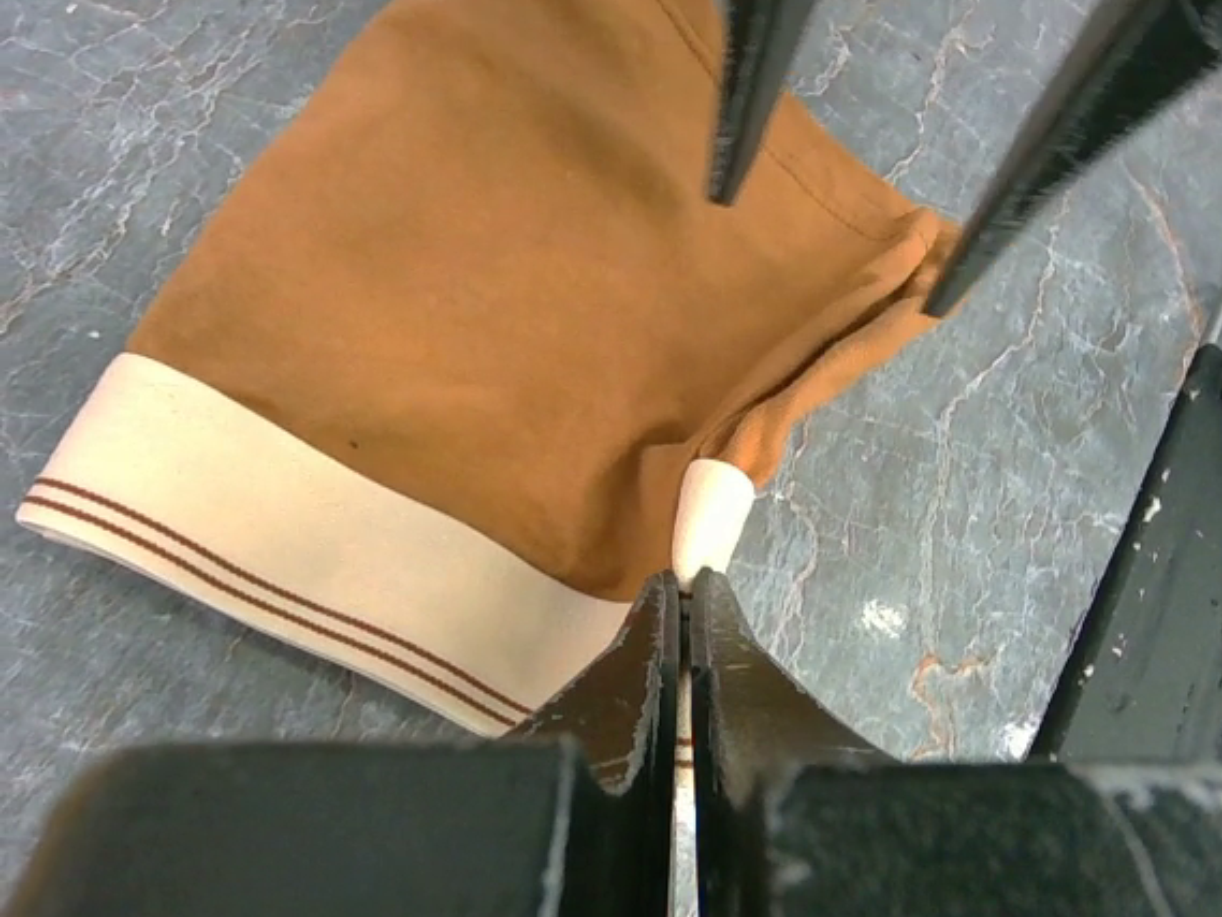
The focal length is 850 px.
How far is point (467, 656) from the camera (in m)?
0.17
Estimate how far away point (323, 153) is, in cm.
18.6
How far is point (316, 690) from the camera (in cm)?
16.5
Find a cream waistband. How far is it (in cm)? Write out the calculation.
Location: (282, 540)
Edges: (283, 639), (363, 478)
Span in the image = √((363 - 283)² + (639 - 478)²) = 180 px
Real span ≈ 3.5 cm
Distance from the camera = focal length × real span / span in the image = 850 × 3.5 / 180 = 16.5 cm
